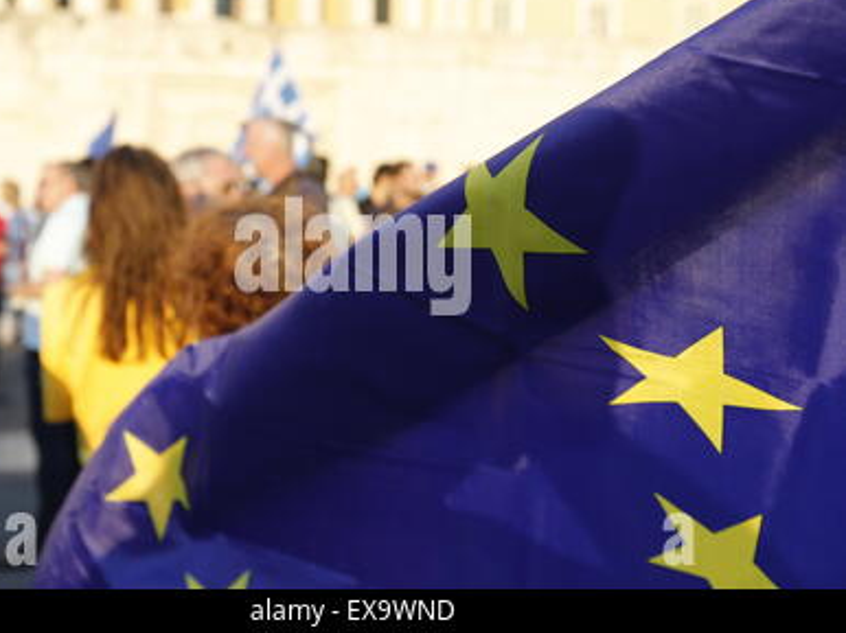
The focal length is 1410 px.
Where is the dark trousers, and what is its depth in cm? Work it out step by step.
Position in the image: (49, 452)
Edge pixels: (33, 351), (42, 542)
Apparent size = √((42 − 33)² + (542 − 351)²) = 191 px
Actual size ≈ 66.2 cm
Depth = focal length × actual size / apparent size = 1410 × 66.2 / 191 = 488.7 cm
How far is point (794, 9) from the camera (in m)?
2.703
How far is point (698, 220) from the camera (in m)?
2.804
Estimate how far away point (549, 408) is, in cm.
289.8
